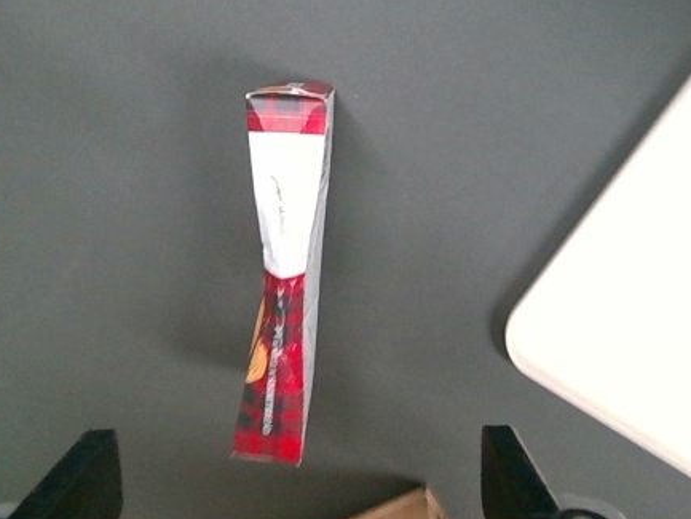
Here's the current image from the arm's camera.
(1) Given the box seen at <284, 293> and the point at <171, 213>, return the one closer to the camera.
Solution: The box seen at <284, 293>
(2) Let me know the depth of the point at <118, 208>. No need to be exact.
Solution: 423 mm
(3) Less than 200 mm between the lens and the point at <460, 262>? (yes/no)
Solution: No
(4) Is the distance from the camera to the point at <600, 182> greater than the distance to the point at <205, 419>? (yes/no)
Solution: No
(5) What depth would a depth sensor at the camera report for the point at <353, 170>? No need to be exact.
Solution: 408 mm
